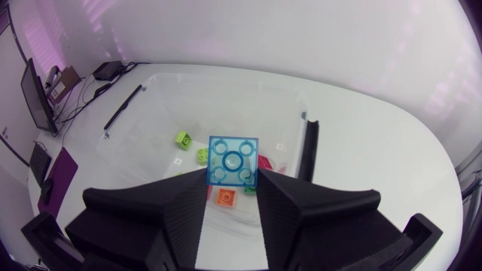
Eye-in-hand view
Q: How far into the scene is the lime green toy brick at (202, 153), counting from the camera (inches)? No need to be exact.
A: roughly 14in
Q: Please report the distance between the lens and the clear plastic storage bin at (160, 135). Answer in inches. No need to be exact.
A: roughly 13in
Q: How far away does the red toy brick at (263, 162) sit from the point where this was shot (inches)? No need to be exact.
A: roughly 12in
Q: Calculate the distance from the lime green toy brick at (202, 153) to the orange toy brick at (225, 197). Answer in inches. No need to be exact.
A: roughly 4in
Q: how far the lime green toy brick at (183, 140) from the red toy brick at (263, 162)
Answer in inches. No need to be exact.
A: roughly 7in
